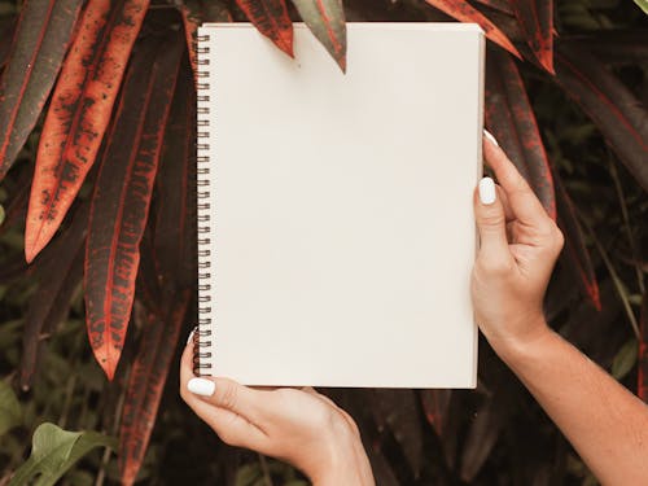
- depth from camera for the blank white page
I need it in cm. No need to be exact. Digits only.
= 92
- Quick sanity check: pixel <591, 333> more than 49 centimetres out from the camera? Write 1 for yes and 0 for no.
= 1
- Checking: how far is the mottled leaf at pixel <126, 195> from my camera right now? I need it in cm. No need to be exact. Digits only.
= 96
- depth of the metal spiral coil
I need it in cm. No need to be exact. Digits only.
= 92
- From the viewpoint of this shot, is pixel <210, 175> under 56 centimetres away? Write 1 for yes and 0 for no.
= 0
